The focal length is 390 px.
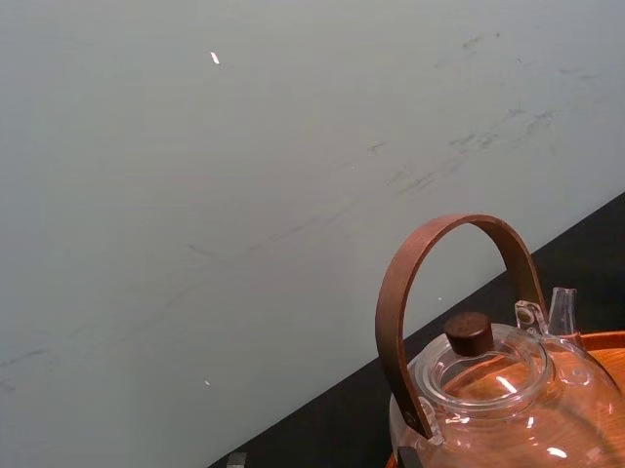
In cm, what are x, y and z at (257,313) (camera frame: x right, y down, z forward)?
(-6.1, 8.3, 40.8)

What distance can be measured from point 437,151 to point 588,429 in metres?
0.33

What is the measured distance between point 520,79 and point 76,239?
52.4 cm

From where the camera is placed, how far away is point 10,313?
343 millimetres

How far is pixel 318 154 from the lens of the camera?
0.40 metres

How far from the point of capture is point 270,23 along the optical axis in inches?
14.57

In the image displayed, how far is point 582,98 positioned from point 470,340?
0.47 m

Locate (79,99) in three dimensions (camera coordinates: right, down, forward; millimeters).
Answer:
(-207, -118, 336)

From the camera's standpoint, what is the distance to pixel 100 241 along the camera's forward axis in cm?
35.6

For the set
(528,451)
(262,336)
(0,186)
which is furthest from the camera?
(262,336)

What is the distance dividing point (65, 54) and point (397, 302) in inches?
13.55

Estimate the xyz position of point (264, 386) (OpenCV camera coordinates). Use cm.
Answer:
(-5.7, 16.7, 42.2)

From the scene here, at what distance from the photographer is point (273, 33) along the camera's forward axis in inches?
14.66

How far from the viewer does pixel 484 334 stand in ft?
0.67

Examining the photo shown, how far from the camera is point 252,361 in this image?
0.41 meters

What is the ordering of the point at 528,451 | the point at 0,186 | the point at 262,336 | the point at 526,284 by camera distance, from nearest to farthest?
the point at 528,451, the point at 526,284, the point at 0,186, the point at 262,336

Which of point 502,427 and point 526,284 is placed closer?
point 502,427

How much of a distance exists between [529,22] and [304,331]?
1.494ft

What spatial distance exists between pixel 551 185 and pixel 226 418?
49.9 cm

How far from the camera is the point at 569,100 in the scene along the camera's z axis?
0.50m

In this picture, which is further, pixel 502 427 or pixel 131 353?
pixel 131 353

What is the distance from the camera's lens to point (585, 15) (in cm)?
48.7
